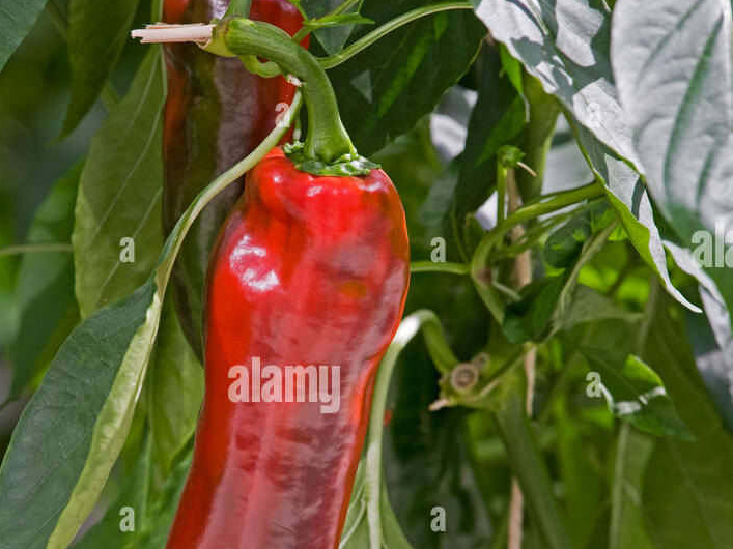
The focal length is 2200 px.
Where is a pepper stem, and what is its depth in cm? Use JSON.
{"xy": [315, 93], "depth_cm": 44.4}
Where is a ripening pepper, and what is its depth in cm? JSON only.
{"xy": [270, 477], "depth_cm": 46.4}
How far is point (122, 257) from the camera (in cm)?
54.7
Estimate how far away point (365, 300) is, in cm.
45.3
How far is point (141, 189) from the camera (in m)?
0.555
